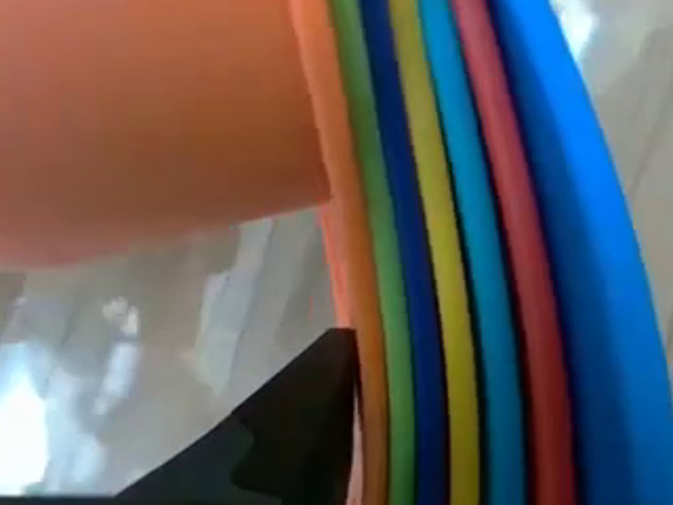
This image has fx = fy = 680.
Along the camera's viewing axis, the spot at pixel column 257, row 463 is 2.5 in out.
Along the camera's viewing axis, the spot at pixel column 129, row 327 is 6.0 in out.
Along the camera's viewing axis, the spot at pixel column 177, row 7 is 2.9 in out.
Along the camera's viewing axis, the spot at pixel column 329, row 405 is 3.1 in out.
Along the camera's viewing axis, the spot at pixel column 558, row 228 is 2.5 in out.
